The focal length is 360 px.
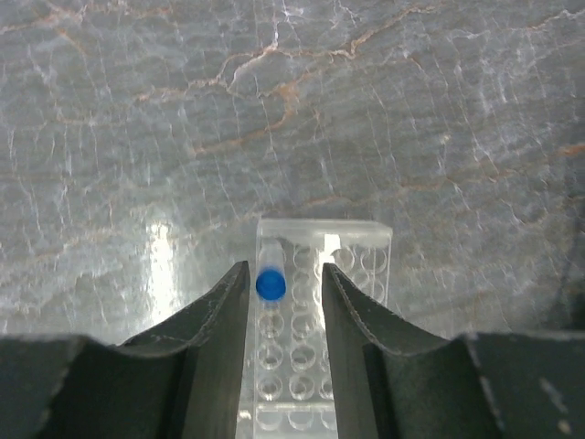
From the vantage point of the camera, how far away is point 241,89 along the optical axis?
21.8 centimetres

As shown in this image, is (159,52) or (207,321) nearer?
(207,321)

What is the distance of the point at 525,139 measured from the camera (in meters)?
0.23

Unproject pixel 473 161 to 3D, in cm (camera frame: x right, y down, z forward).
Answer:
(11.9, -3.8, 23.1)

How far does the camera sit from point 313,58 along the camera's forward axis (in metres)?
0.22

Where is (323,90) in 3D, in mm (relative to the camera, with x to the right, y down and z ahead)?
(20, -80, 221)

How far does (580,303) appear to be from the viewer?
24.7cm

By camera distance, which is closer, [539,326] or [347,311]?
[347,311]

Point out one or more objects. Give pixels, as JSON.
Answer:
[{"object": "small clear blue-capped tube", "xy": [270, 283]}, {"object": "clear plastic tube rack", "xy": [366, 242]}]

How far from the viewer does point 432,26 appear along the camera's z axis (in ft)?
0.72

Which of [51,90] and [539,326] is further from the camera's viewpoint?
[539,326]

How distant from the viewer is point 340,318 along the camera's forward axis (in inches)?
3.85

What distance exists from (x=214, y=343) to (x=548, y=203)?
0.823ft

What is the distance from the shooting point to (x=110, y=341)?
0.756 ft

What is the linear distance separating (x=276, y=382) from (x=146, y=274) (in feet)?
0.37

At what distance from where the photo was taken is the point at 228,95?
21.8 centimetres

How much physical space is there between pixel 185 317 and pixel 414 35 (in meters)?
0.22

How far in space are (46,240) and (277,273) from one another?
0.17 m
